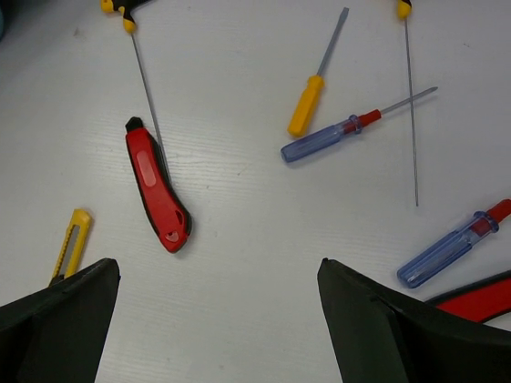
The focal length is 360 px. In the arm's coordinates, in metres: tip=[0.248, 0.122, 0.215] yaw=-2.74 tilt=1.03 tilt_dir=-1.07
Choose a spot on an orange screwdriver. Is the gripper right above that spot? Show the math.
Orange screwdriver: at (309, 102)
Going straight down, the gripper lands at: (253, 273)
Error right in the picture ≈ 0.060 m
Error up in the picture ≈ 0.169 m
Picture right, in the arm's axes = (cos(yaw), sin(yaw)) = (cos(-2.74), sin(-2.74)) = (-0.920, -0.391)
Picture up, in the arm's axes = (-sin(yaw), cos(yaw)) = (0.391, -0.920)
Move = error right · picture right + error up · picture up = 0.060 · (-0.920, -0.391) + 0.169 · (0.391, -0.920) = (0.011, -0.179) m
Goal = tip + move = (0.248, 0.122) + (0.011, -0.179) = (0.259, -0.057) m
Length of the move = √(0.011² + (-0.179)²) = 0.179 m
Lined up (within 0.02 m)? 0.179 ≥ 0.02, so no
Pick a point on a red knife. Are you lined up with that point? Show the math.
Red knife: at (158, 186)
Going straight down, the gripper lands at: (253, 273)
Error right in the picture ≈ -0.095 m
Error up in the picture ≈ 0.087 m
Picture right, in the arm's axes = (cos(yaw), sin(yaw)) = (cos(-2.74), sin(-2.74)) = (-0.920, -0.391)
Picture up, in the arm's axes = (-sin(yaw), cos(yaw)) = (0.391, -0.920)
Move = error right · picture right + error up · picture up = -0.095 · (-0.920, -0.391) + 0.087 · (0.391, -0.920) = (0.121, -0.043) m
Goal = tip + move = (0.248, 0.122) + (0.121, -0.043) = (0.369, 0.079) m
Length of the move = √(0.121² + (-0.043)²) = 0.128 m
Lined up (within 0.02 m)? 0.128 ≥ 0.02, so no
